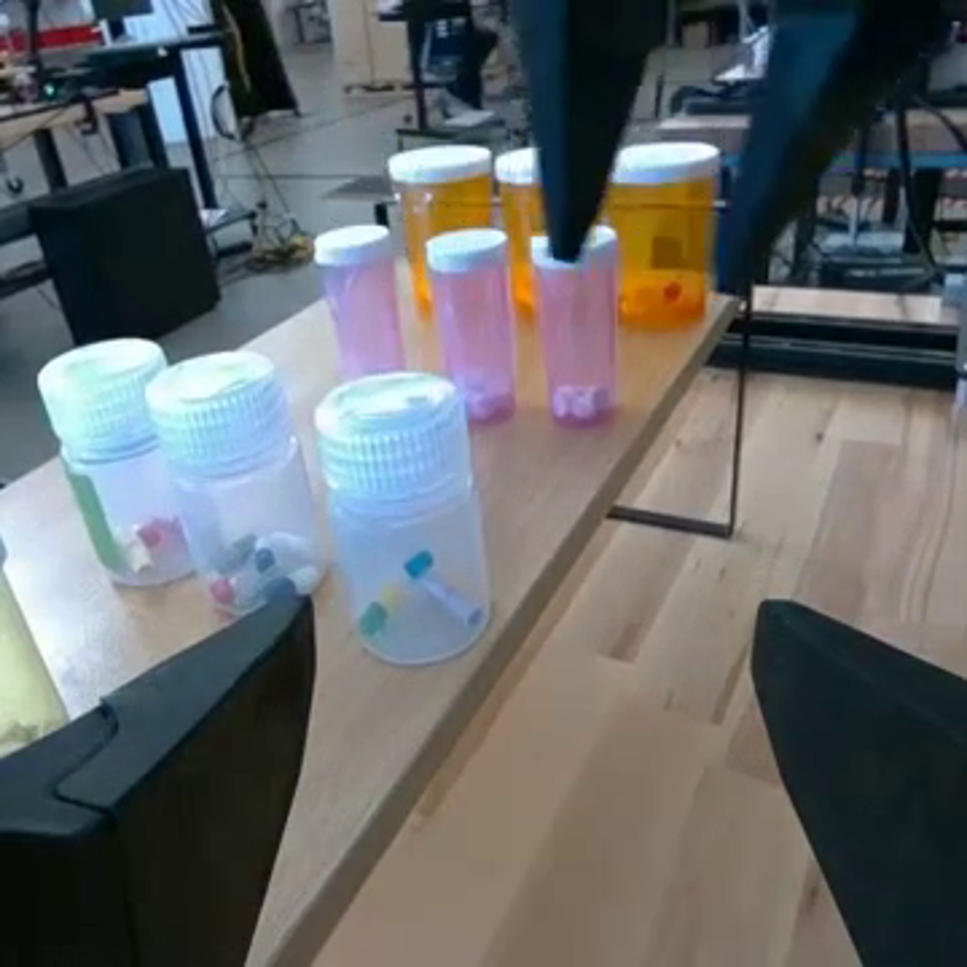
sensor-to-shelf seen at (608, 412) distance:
30 cm
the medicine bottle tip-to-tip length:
7 cm
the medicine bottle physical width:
3 cm
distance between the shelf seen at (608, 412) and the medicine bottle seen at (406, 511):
13 cm
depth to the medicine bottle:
19 cm
